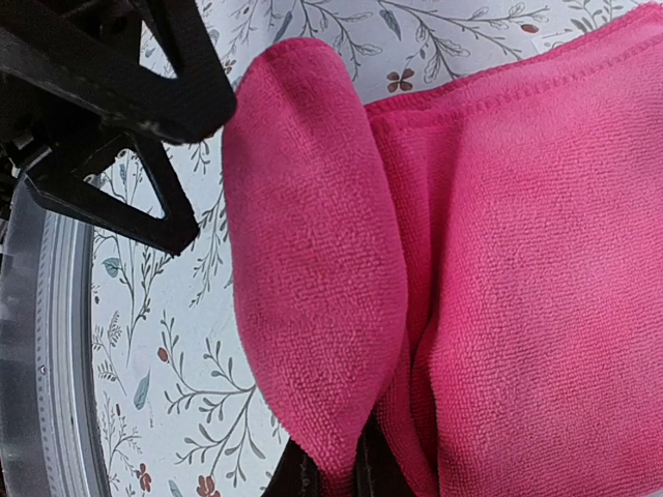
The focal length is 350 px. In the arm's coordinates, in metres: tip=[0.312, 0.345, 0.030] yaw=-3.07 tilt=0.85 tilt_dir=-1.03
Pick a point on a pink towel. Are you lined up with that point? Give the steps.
Pink towel: pixel (448, 247)
Where the gripper would land if lowered straight down: (370, 412)
Error right in the picture ≈ 0.033 m
Error up in the picture ≈ 0.052 m
Picture right, in the arm's axes = (cos(yaw), sin(yaw)) = (cos(-3.07), sin(-3.07)) = (-0.997, -0.072)
Picture up, in the arm's axes = (-sin(yaw), cos(yaw)) = (0.072, -0.997)
Move = error right × picture right + error up × picture up = 0.033 × (-0.997, -0.072) + 0.052 × (0.072, -0.997) = (-0.029, -0.054) m
Target = tip + move = (0.312, 0.345) + (-0.029, -0.054) = (0.283, 0.291) m
Distance to move = √((-0.029)² + (-0.054)²) = 0.061 m
Lined up (within 0.02 m)? 0.061 ≥ 0.02, so no
